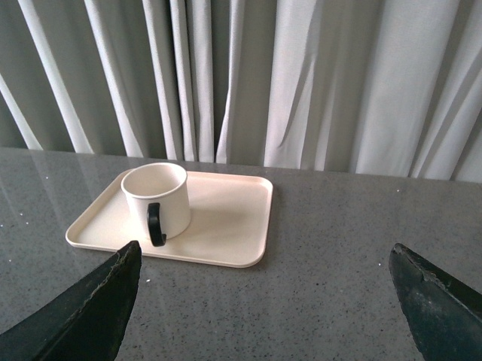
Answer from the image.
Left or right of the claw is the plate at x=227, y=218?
left
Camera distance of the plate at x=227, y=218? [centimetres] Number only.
50.4
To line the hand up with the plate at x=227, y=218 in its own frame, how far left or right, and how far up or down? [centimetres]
left 3.3, down 23.3
